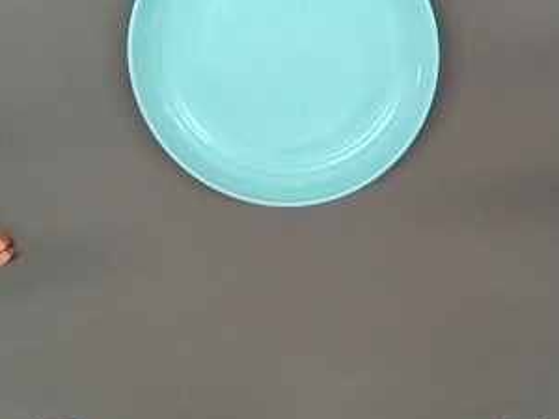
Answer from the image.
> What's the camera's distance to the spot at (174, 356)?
Roughly 58.0 centimetres from the viewpoint.
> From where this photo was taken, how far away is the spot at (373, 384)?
The depth is 57.7 centimetres.
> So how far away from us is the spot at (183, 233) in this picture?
I'd estimate 53.7 centimetres.
